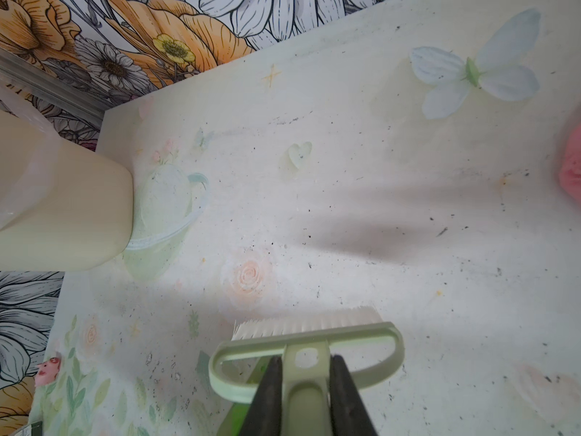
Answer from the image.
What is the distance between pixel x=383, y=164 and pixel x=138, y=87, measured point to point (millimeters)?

575 mm.

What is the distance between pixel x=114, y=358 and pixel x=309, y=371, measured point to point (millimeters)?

486 mm.

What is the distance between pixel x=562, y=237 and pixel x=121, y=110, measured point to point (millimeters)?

775 mm.

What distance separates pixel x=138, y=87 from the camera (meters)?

0.572 m.

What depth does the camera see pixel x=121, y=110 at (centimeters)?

60.6 cm.

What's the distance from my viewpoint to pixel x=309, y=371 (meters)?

0.080 m.

